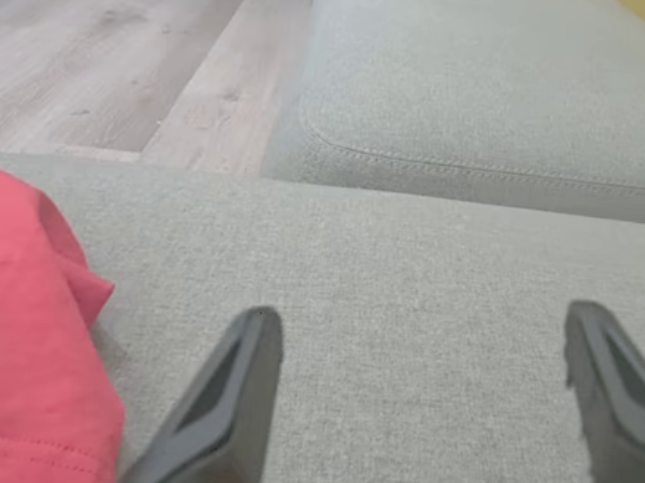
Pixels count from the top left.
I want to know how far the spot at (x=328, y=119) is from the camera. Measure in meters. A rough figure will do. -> ~0.64 m.
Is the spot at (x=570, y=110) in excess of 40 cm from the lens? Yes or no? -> Yes.
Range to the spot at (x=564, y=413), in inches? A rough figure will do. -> ~11 in.
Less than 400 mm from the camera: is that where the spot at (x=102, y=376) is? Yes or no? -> Yes.
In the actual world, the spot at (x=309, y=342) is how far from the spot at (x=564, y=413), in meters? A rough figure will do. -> ~0.11 m.
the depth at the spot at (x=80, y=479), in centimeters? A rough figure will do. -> ~22 cm.
